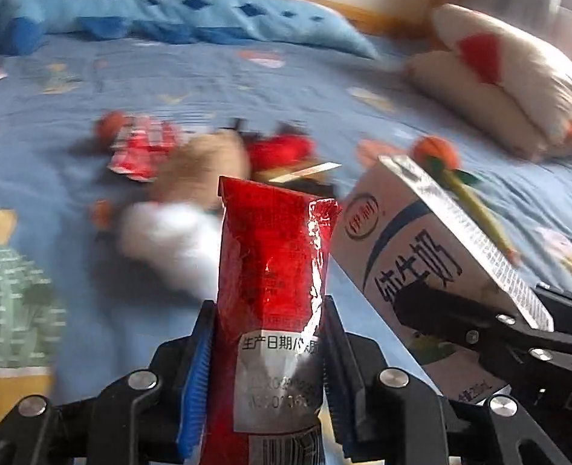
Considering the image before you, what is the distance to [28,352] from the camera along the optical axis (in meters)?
0.202

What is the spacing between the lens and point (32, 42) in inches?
27.64

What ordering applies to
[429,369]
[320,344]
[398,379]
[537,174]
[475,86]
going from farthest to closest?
[475,86], [537,174], [429,369], [320,344], [398,379]

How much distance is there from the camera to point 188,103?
24.18 inches

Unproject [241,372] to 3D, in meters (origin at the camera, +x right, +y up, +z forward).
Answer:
(-0.012, -0.038, 0.094)

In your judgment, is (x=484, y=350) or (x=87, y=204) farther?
(x=87, y=204)

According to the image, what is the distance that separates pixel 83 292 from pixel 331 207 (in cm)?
22.1

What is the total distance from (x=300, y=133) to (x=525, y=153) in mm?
640

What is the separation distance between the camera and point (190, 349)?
0.091 m

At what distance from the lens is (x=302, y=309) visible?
105 millimetres

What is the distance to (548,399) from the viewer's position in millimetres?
81

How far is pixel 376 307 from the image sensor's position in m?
0.161

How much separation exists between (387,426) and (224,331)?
0.174 feet

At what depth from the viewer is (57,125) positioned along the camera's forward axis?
0.455 meters

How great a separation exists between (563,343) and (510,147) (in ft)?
2.916

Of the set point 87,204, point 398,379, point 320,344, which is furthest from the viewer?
point 87,204

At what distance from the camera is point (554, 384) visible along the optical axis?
0.260 ft

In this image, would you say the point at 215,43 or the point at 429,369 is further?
the point at 215,43

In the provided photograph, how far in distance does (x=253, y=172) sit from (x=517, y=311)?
1.096 feet

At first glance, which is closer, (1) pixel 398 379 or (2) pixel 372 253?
(1) pixel 398 379

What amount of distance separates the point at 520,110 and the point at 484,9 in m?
0.830

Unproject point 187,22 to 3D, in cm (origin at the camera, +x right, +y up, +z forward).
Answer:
(-28.8, 62.2, 95.0)

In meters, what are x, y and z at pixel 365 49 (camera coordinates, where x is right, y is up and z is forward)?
(0.298, 0.665, 1.221)
